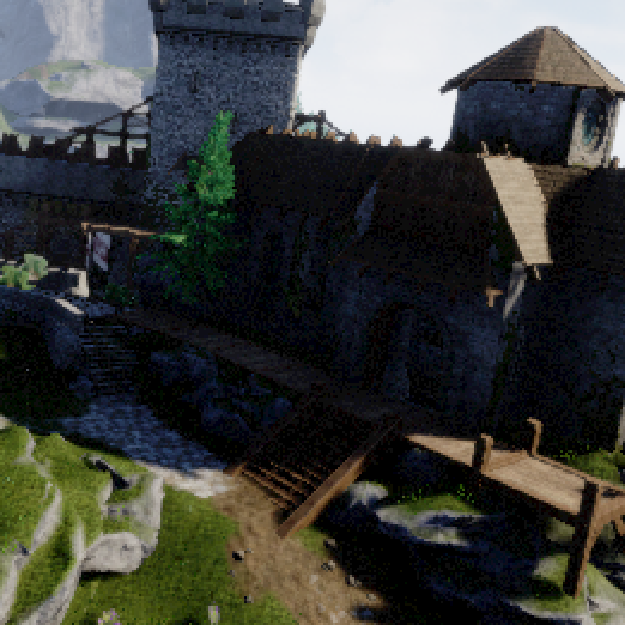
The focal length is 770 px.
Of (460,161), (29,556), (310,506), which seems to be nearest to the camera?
(29,556)

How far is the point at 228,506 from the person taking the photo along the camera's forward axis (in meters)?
23.8

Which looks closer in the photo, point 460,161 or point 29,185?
point 460,161

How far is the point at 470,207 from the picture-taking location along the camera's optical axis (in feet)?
87.8

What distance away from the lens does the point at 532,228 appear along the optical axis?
2713 cm

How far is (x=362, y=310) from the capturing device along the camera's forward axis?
29.8m

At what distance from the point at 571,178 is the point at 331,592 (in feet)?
53.4

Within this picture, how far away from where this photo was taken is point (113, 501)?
21920 millimetres

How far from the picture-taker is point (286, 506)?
2431 cm

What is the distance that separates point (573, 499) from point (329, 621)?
25.3ft

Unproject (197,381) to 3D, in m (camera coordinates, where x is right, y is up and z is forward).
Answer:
(-4.54, -2.67, 29.83)

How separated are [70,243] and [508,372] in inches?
1495

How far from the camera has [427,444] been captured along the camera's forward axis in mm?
25700

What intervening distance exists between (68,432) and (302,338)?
40.9ft

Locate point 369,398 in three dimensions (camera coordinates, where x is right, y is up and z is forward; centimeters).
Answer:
(182, -302, 2917)

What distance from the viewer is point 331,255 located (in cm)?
3389

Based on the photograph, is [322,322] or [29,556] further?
[322,322]

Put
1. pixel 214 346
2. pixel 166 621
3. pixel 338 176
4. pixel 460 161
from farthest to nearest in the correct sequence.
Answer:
1. pixel 338 176
2. pixel 214 346
3. pixel 460 161
4. pixel 166 621

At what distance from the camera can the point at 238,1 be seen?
50372mm

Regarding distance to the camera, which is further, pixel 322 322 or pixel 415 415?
pixel 322 322

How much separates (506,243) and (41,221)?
1424 inches

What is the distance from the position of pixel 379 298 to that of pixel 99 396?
11.4 meters

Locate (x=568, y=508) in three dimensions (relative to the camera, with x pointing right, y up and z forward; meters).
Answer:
(6.49, -5.12, 23.09)
